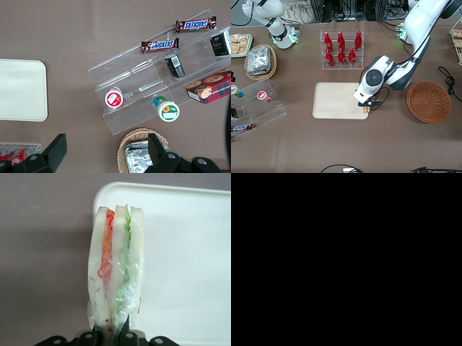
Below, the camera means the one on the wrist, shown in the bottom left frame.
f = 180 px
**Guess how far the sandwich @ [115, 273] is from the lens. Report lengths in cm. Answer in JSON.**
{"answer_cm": 12.6}

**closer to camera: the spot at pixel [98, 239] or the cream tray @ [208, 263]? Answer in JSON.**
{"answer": "spot at pixel [98, 239]"}

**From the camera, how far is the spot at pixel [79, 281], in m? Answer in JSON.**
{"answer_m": 0.293}

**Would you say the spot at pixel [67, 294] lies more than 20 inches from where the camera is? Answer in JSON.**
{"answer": false}

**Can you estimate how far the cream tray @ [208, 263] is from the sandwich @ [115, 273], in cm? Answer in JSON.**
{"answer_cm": 21.2}

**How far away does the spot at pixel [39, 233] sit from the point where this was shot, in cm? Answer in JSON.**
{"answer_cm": 27.5}

